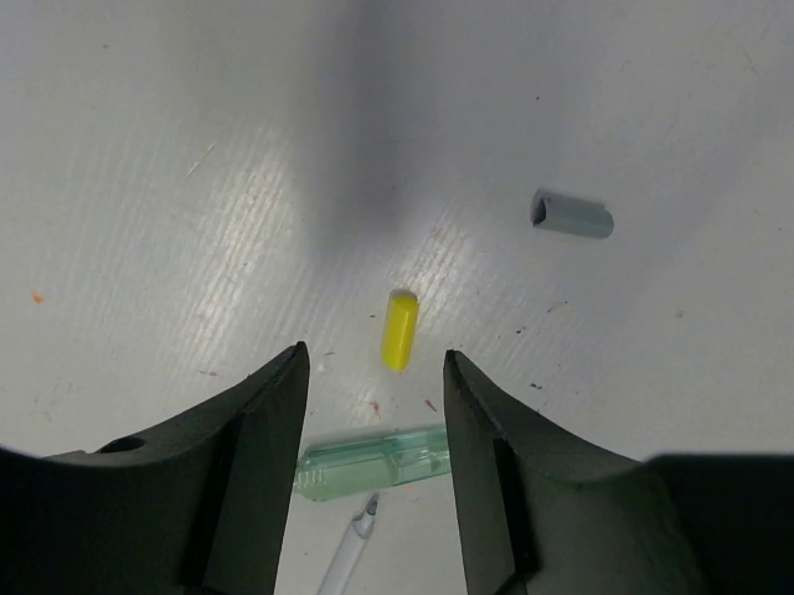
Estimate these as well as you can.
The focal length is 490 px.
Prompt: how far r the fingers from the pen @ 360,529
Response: The fingertips are 15.9 centimeters from the pen @ 360,529.

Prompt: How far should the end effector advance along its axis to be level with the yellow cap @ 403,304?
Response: Around 4.9 centimeters forward.

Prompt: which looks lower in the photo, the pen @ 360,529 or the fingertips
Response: In the photo, the pen @ 360,529 appears lower than the fingertips.

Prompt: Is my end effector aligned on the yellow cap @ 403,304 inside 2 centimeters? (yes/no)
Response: no

